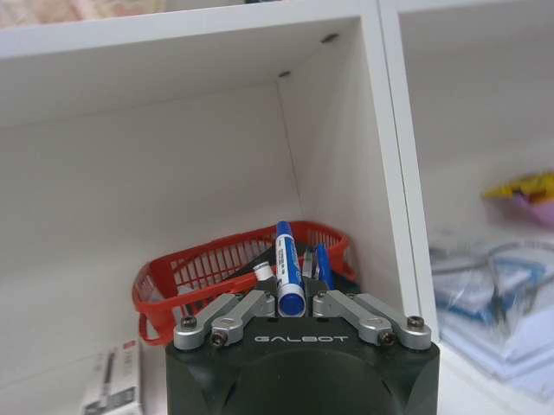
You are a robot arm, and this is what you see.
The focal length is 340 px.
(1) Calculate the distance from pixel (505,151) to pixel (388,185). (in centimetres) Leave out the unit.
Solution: 49.9
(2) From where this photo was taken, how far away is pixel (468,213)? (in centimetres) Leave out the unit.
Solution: 64.7
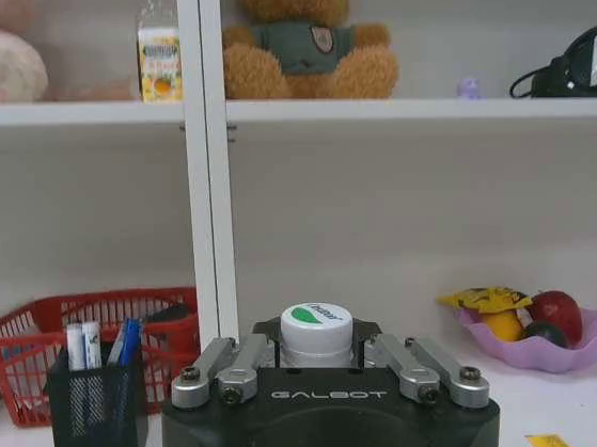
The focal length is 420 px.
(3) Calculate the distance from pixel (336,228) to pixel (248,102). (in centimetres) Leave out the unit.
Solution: 31.6
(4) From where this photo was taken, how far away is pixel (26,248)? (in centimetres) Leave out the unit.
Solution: 59.1
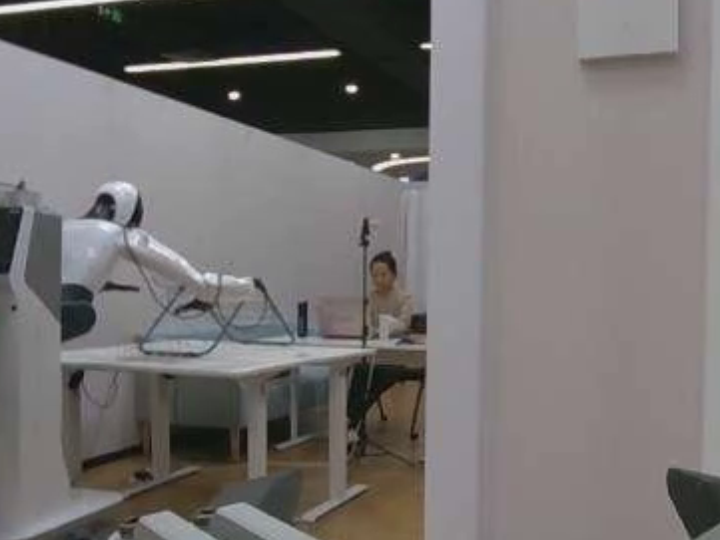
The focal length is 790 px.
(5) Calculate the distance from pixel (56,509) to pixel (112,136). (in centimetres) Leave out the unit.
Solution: 249.9
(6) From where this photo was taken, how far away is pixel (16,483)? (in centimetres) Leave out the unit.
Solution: 240.1
